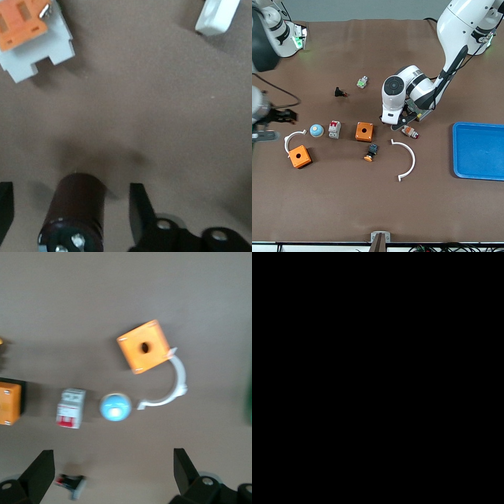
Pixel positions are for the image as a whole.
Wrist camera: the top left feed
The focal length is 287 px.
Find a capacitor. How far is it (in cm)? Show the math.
Position in the image: (71, 220)
Edges: (44, 221), (103, 223)
Size in the image = √((103 - 44)² + (223 - 221)²) = 59 px
Physical size ≈ 2.7 cm
Distance = focal length × physical size / size in the image = 287 × 2.7 / 59 = 13.1 cm
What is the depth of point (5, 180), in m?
0.17
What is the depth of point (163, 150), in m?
0.16
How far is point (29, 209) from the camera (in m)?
0.17
